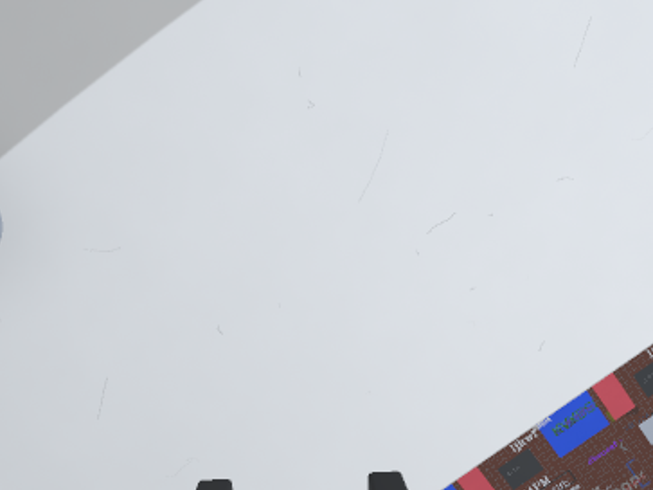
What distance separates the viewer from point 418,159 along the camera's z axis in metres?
0.40

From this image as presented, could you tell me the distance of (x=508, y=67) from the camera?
0.39 metres

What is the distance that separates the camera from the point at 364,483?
43.3 cm

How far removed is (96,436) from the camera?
0.41m

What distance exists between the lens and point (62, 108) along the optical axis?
375 mm

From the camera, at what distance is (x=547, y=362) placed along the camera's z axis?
0.43 m

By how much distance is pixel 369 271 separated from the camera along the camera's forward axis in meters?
0.41

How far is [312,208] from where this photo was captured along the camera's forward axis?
1.300 ft

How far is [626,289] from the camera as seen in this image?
0.42 meters

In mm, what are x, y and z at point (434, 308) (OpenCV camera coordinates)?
(54, 32, 414)

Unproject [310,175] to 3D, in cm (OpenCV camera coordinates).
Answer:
(-0.8, -3.3, 39.3)
